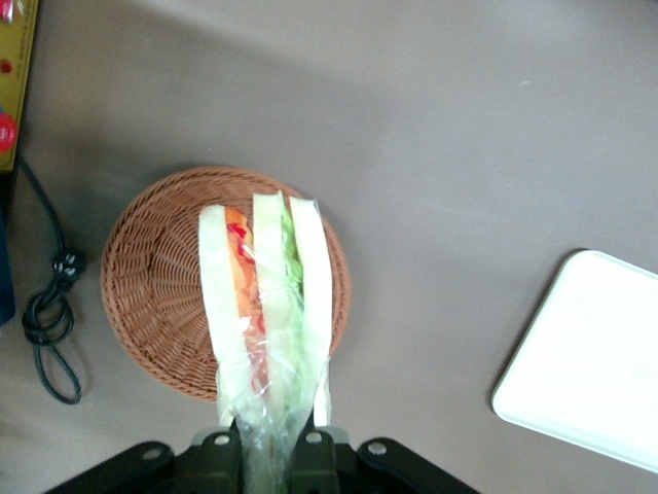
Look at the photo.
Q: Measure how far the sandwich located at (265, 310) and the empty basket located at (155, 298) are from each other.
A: About 42 cm apart.
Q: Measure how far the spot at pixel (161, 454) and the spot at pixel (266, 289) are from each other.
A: About 6 cm apart.
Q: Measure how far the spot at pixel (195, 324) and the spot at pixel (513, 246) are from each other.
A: About 42 cm apart.
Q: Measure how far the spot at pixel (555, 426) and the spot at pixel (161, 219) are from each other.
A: About 61 cm apart.
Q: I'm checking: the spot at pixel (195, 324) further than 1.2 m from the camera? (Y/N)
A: N
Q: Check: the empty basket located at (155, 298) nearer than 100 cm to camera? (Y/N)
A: Y
